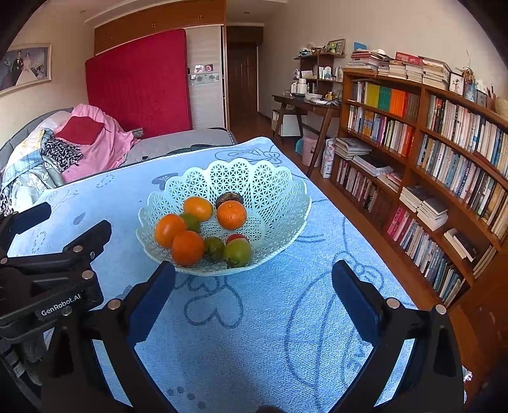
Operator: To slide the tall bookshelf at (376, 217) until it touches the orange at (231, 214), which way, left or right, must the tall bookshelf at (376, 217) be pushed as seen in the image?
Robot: left
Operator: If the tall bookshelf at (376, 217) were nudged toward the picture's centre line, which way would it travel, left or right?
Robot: left
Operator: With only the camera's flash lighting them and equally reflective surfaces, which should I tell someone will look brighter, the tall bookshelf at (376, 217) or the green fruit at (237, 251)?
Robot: the green fruit
